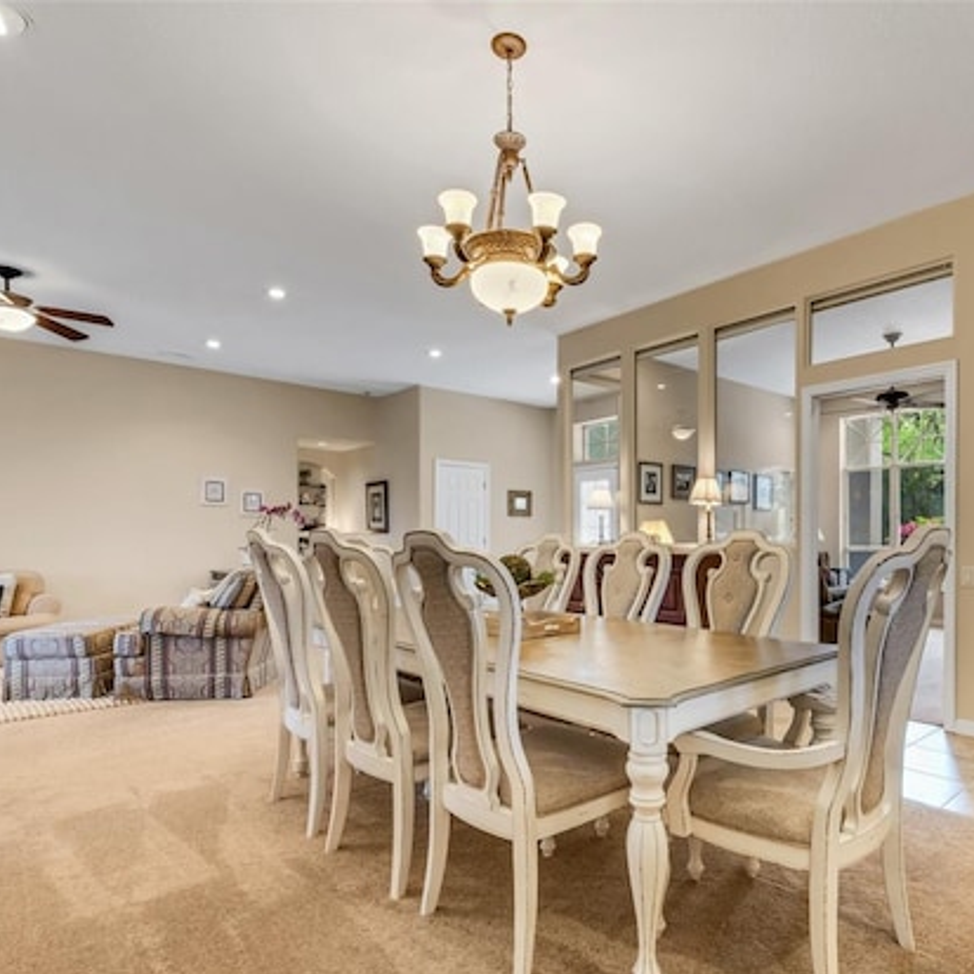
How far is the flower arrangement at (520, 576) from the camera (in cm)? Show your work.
Opposite edges: (475, 575), (554, 582)
Actual size ≈ 30.6 cm
Size in the image = √((554 − 475)² + (582 − 575)²) = 79 px
Focal length ≈ 680 px
Distance from the camera = focal length × actual size / size in the image = 680 × 30.6 / 79 = 263.4 cm
